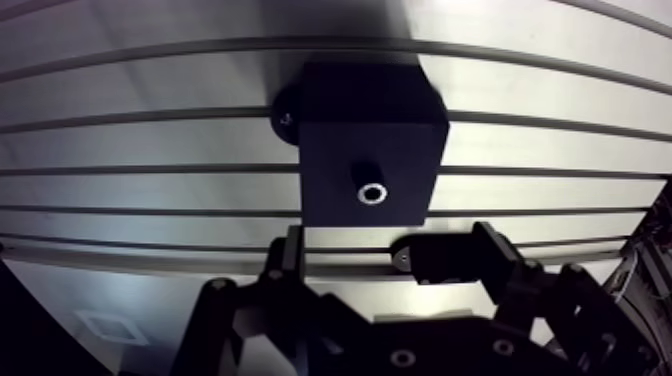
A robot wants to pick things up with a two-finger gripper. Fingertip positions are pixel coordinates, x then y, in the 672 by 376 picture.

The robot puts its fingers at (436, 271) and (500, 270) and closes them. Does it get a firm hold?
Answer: No

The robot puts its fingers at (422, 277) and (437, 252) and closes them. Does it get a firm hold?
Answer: Yes

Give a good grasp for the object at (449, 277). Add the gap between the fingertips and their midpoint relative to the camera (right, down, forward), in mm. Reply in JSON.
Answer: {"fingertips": [[402, 269], [472, 267]], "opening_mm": 73, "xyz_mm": [112, 74, 352]}

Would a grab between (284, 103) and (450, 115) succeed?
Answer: Yes

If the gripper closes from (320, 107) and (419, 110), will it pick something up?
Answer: No

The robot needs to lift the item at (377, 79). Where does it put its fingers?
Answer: [[286, 113], [449, 112]]

